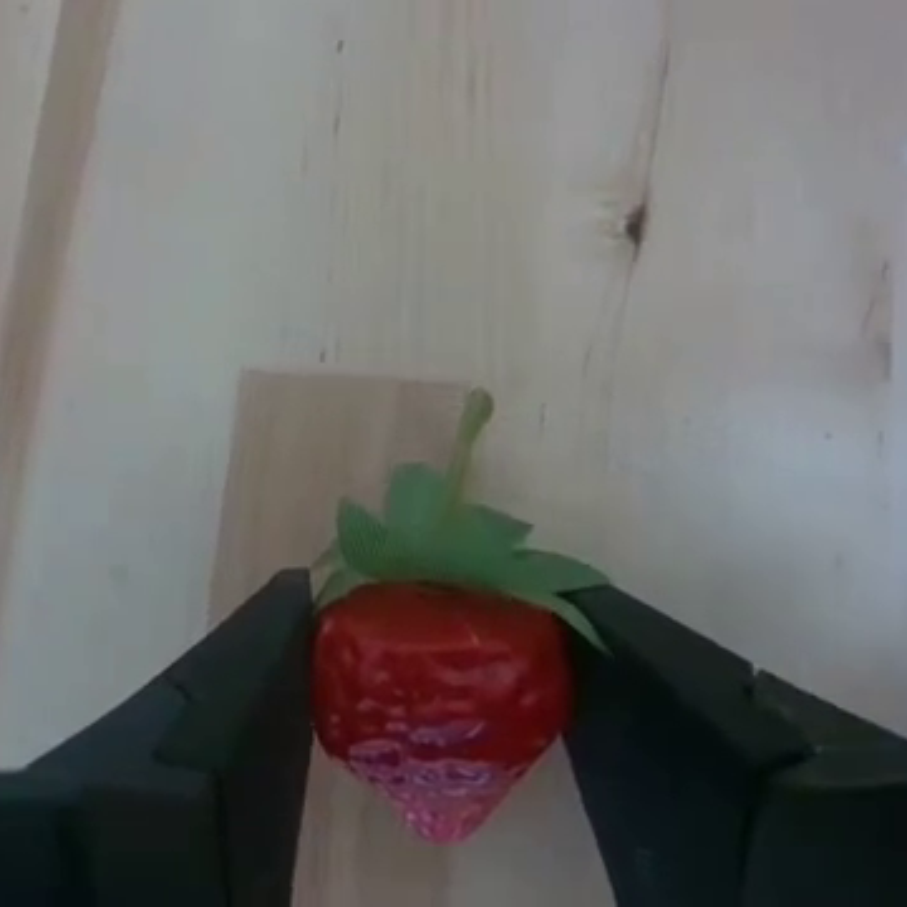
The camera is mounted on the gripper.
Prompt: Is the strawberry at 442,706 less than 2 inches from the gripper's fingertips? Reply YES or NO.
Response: YES

